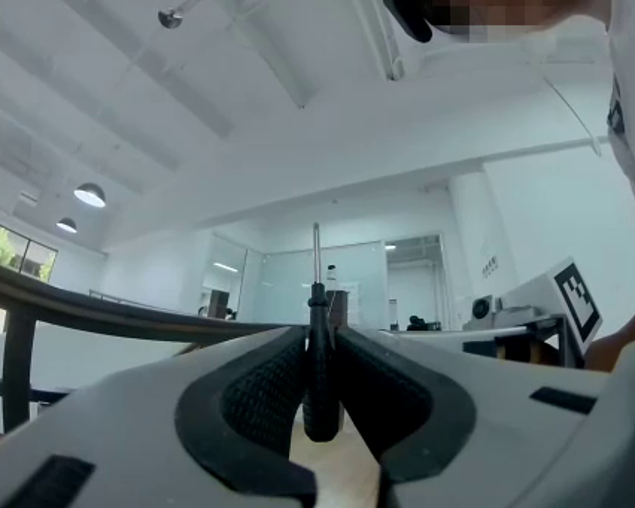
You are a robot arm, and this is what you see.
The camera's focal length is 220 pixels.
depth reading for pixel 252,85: 2.73m
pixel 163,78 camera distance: 2.43m
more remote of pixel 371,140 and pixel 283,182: pixel 283,182
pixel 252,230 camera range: 5.06m
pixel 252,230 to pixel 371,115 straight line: 3.64m
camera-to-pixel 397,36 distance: 1.78m
